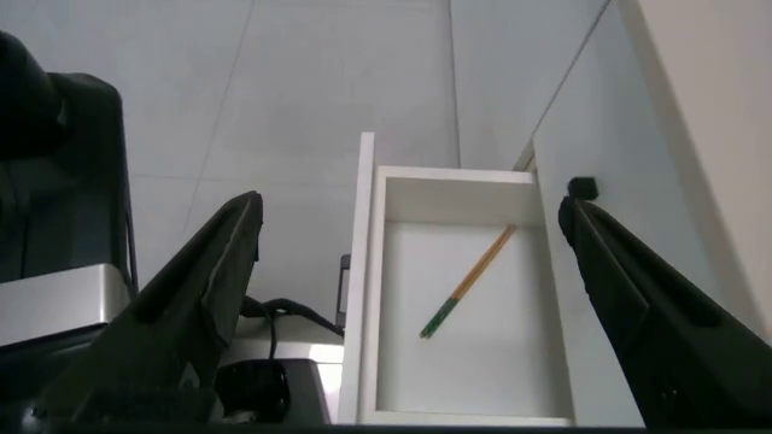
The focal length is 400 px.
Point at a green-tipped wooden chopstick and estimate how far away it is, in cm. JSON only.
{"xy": [468, 281], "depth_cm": 63.6}
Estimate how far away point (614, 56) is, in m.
0.33
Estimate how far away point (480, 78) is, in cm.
83.8
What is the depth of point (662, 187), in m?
0.27
